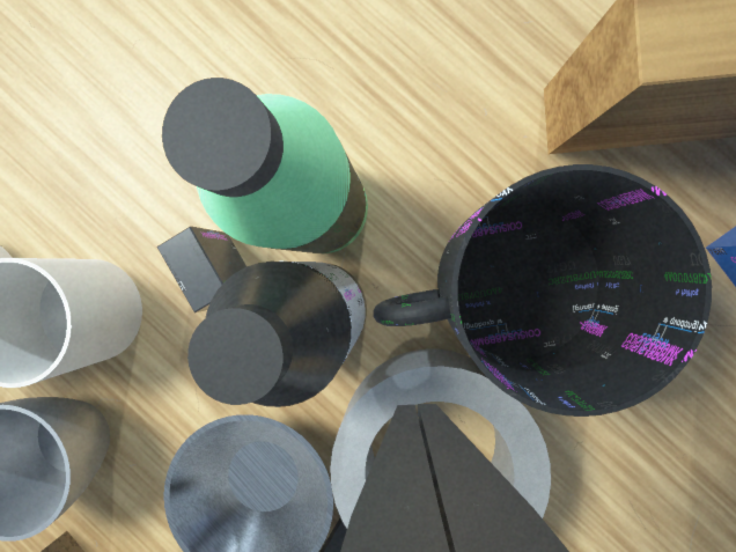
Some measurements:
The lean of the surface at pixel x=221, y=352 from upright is 90 degrees.
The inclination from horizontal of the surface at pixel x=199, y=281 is 0 degrees.
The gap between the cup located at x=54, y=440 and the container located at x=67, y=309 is 1.3 centimetres.
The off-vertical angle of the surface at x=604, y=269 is 2 degrees.
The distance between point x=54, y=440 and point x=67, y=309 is 12.2 centimetres.
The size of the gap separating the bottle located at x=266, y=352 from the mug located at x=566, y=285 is 0.8 centimetres.
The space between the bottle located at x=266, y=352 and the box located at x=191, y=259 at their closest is 1.1 centimetres.
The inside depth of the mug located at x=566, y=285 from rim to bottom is 9.1 centimetres.
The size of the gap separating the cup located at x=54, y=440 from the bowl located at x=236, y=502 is 4.3 centimetres.
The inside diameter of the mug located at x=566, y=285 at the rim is 9.3 centimetres.
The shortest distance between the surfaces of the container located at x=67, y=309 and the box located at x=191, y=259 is 4.8 centimetres.
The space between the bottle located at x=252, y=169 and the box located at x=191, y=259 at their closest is 3.1 centimetres.
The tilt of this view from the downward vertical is 5 degrees.
